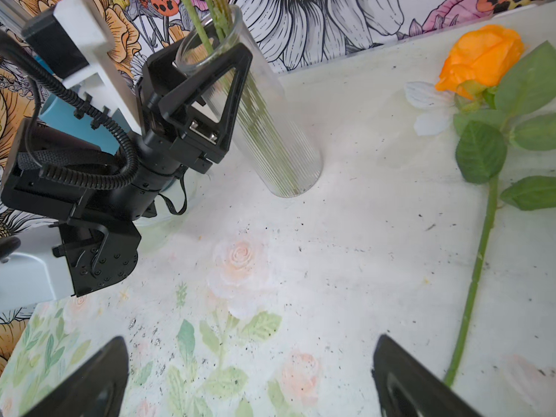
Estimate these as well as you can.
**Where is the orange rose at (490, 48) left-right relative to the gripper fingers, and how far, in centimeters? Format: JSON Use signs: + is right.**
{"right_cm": 23}

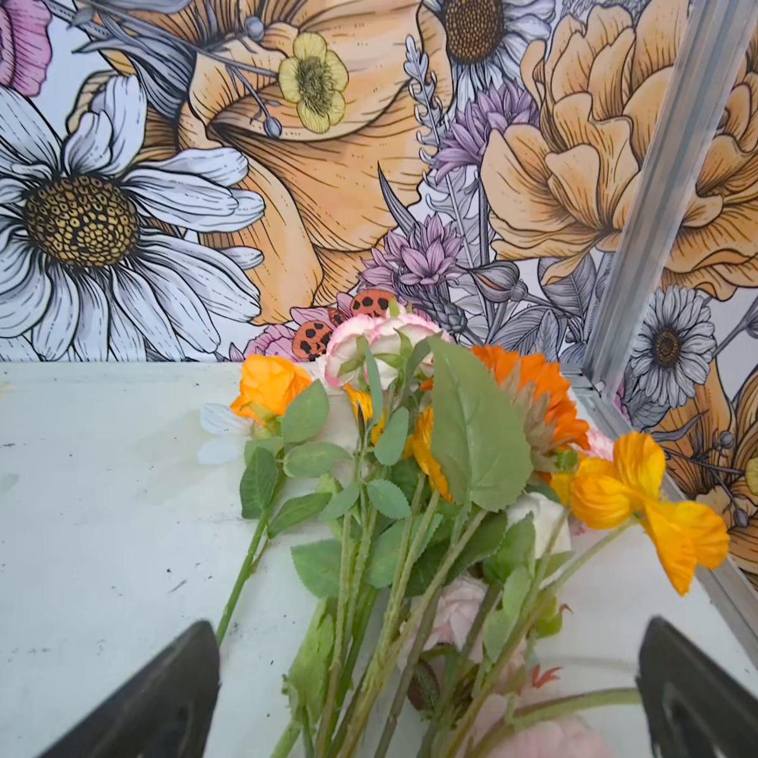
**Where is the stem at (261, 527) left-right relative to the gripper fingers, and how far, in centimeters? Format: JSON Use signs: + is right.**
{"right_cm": -12}

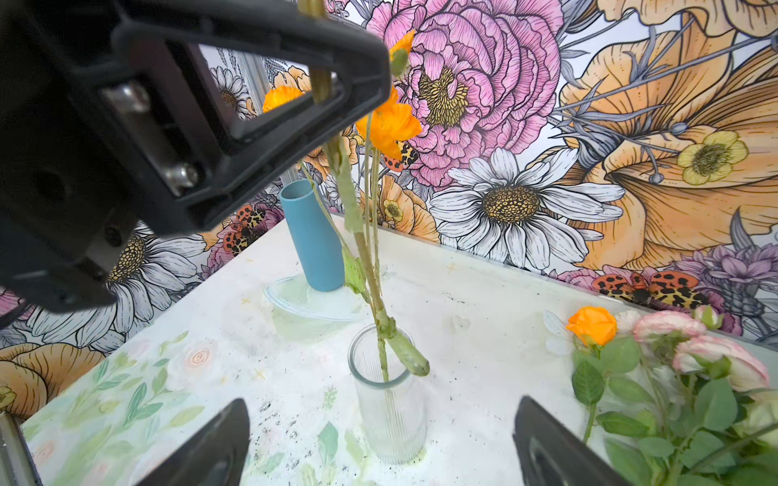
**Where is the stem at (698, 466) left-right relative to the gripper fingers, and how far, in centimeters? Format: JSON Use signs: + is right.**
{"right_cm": 34}

